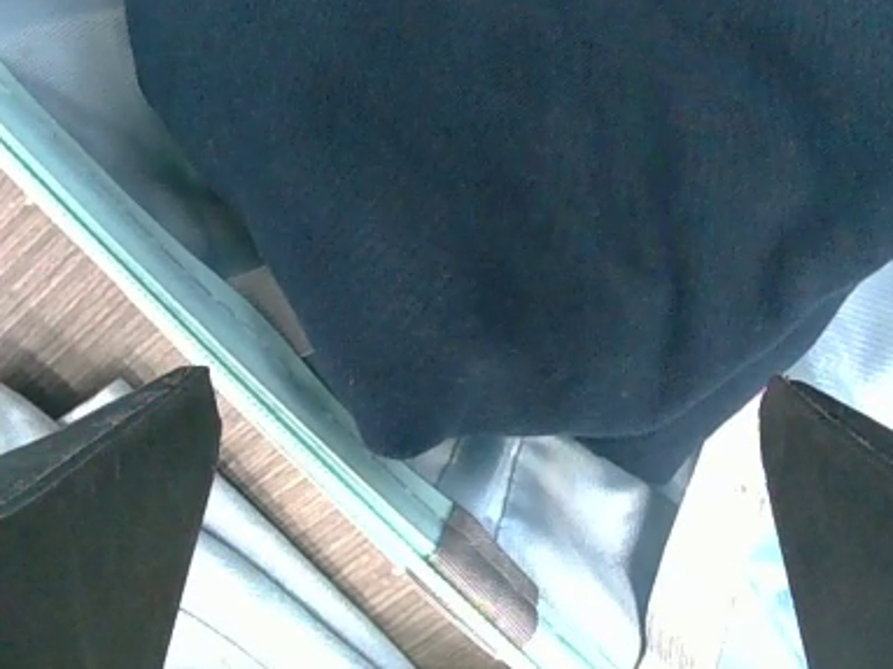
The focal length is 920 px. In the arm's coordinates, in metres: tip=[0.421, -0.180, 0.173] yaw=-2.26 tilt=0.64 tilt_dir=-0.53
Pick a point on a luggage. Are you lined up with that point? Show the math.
Luggage: pixel (630, 597)
Going straight down, the gripper lands at: (511, 319)
Gap right in the image: about 0.030 m
Gap up in the image: about -0.087 m
Image right, in the arm's axes = (cos(yaw), sin(yaw)) = (cos(-2.26), sin(-2.26)) = (-0.636, -0.772)
Image up, in the arm's axes = (-sin(yaw), cos(yaw)) = (0.772, -0.636)
Move = gap right * image right + gap up * image up = 0.030 * (-0.636, -0.772) + (-0.087) * (0.772, -0.636) = (-0.086, 0.032) m
Target = tip + move = (0.421, -0.180) + (-0.086, 0.032) = (0.335, -0.148) m
Distance to move = sqrt((-0.086)^2 + 0.032^2) = 0.092 m
Lined up (within 0.02 m)? 0.092 >= 0.02, so no
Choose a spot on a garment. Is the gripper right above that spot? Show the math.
Garment: pixel (579, 43)
Going straight down, the gripper lands at: (511, 319)
Gap right in the image: about 0.012 m
Gap up in the image: about 0.056 m
Image right, in the arm's axes = (cos(yaw), sin(yaw)) = (cos(-2.26), sin(-2.26)) = (-0.636, -0.772)
Image up, in the arm's axes = (-sin(yaw), cos(yaw)) = (0.772, -0.636)
Move = gap right * image right + gap up * image up = 0.012 * (-0.636, -0.772) + 0.056 * (0.772, -0.636) = (0.036, -0.045) m
Target = tip + move = (0.421, -0.180) + (0.036, -0.045) = (0.457, -0.225) m
Distance to move = sqrt(0.036^2 + (-0.045)^2) = 0.058 m
Lined up (within 0.02 m)? 0.058 >= 0.02, so no
